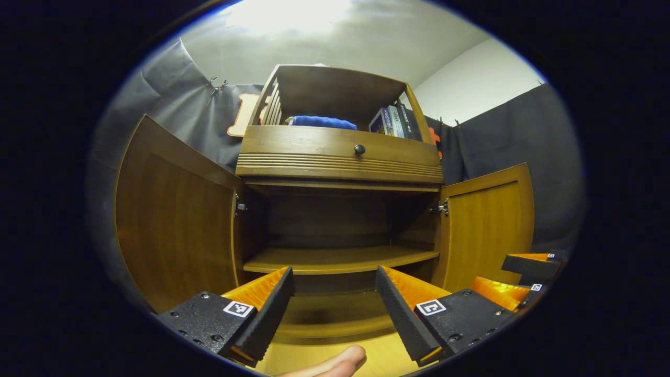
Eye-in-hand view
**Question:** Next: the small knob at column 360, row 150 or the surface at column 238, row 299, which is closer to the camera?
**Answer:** the surface at column 238, row 299

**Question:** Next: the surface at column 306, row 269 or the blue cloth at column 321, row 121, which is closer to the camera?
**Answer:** the surface at column 306, row 269

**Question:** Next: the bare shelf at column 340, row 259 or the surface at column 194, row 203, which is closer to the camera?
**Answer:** the surface at column 194, row 203

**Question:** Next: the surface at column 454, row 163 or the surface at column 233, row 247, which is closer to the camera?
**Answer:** the surface at column 233, row 247

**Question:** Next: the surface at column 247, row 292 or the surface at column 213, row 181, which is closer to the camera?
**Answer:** the surface at column 247, row 292

